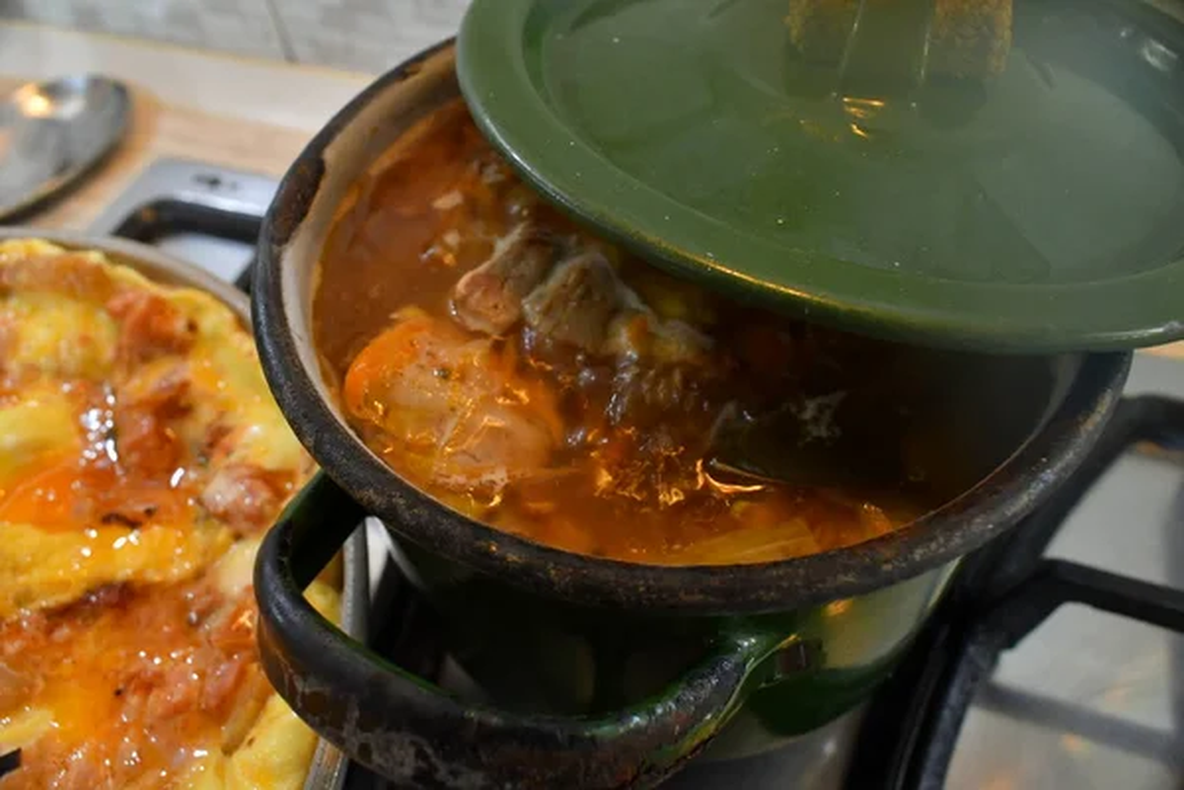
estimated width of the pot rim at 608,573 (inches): 6.4
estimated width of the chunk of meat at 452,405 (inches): 1.4
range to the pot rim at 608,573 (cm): 31.0
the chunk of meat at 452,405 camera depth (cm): 36.5
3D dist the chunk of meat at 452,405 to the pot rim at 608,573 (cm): 7.5
